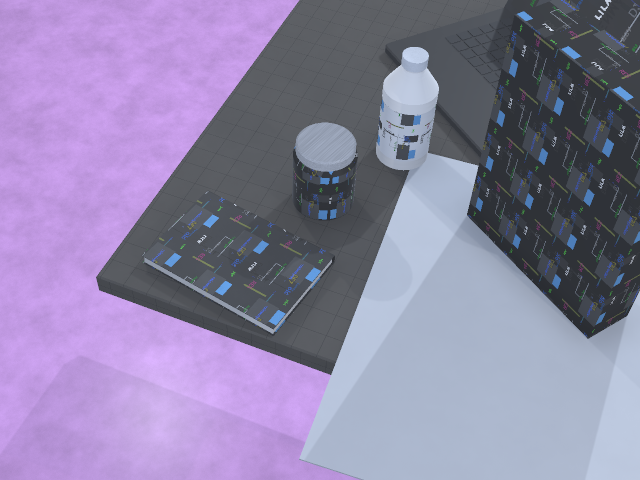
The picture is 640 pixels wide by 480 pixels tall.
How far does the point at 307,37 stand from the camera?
1.28m

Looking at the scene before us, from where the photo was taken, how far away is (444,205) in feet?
3.52

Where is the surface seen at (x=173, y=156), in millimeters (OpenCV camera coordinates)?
(-342, -195, 2085)

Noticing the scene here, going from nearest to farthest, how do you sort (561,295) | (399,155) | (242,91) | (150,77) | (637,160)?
1. (637,160)
2. (561,295)
3. (399,155)
4. (242,91)
5. (150,77)

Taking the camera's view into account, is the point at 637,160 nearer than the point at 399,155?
Yes

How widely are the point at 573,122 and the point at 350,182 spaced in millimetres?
275

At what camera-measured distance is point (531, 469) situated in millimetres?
851

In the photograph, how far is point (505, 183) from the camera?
3.177 ft

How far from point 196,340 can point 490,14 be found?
848mm

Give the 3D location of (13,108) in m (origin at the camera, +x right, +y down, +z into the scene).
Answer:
(-0.746, -0.320, 2.174)

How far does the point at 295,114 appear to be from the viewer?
46.14 inches

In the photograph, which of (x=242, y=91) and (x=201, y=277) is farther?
(x=242, y=91)

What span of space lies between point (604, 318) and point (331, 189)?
0.33 meters

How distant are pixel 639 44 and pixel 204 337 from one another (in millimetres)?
988

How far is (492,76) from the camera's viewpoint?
1.21 m

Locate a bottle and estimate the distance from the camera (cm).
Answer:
(407,112), 103.7 cm

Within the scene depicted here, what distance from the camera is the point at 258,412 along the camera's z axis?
5.430 ft

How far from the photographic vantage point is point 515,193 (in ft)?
3.15
